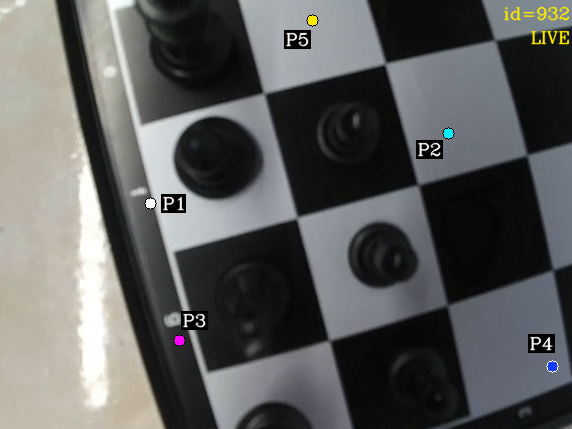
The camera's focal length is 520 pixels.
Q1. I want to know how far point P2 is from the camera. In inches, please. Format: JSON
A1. {"answer_in": 5}

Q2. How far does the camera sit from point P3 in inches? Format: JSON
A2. {"answer_in": 5}

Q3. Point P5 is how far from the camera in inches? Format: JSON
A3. {"answer_in": 5}

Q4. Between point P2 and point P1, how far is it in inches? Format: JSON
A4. {"answer_in": 3}

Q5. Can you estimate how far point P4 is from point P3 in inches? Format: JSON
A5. {"answer_in": 4}

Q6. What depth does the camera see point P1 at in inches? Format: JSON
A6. {"answer_in": 5}

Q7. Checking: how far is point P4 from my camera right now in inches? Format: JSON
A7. {"answer_in": 5}

